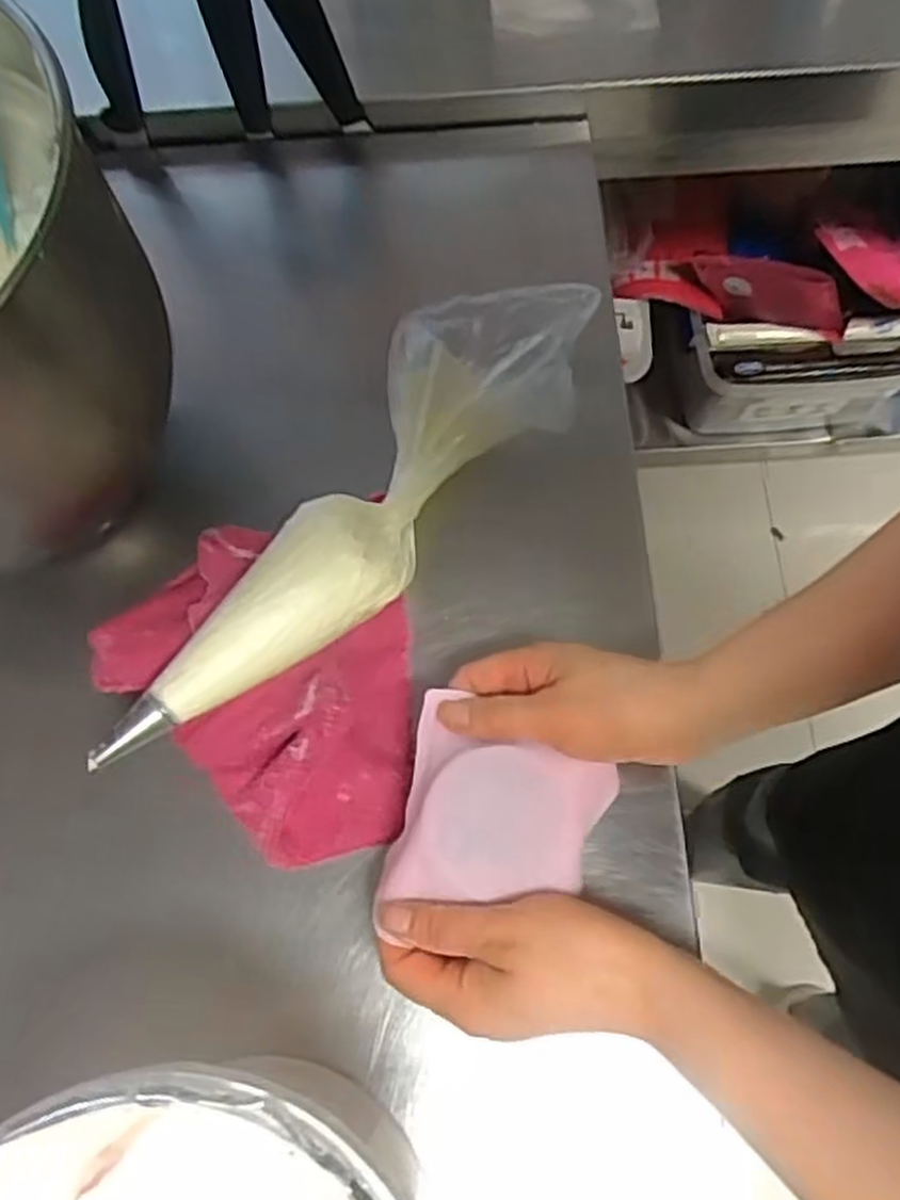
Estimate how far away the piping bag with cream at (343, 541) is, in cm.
43.9
